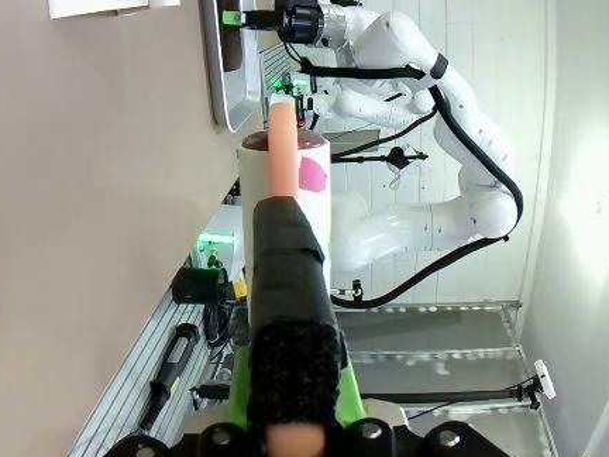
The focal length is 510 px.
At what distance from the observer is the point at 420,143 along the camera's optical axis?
116.18 inches

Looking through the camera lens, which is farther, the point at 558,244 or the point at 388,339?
the point at 388,339

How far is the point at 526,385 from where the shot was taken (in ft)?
2.586

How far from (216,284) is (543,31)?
341.1 cm

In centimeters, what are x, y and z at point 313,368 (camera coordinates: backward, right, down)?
(-11.6, 0.2, 3.2)

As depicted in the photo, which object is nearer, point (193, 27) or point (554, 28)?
point (193, 27)

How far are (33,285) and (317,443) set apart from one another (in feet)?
1.013

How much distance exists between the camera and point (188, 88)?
688 mm

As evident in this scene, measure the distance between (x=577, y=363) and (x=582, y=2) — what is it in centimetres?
235.7

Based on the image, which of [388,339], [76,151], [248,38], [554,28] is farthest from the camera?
[388,339]

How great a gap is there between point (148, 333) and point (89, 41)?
0.608m

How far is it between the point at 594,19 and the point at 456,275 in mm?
2494

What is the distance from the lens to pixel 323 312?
4.95 inches

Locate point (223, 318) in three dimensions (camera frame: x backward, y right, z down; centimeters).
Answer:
(-128.0, -20.4, 22.9)

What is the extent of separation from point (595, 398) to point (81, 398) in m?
3.192

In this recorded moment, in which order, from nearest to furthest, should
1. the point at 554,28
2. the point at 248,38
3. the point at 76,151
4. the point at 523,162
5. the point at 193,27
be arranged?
the point at 76,151 < the point at 193,27 < the point at 248,38 < the point at 554,28 < the point at 523,162

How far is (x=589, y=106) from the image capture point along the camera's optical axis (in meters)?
2.902

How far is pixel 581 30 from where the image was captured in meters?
2.866

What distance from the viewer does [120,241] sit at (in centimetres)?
48.9

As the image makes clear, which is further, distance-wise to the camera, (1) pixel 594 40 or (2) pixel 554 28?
(2) pixel 554 28

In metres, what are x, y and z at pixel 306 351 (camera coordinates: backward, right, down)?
(-0.117, 0.001, 0.029)

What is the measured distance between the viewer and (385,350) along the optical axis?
13.537 ft

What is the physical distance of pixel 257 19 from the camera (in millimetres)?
817
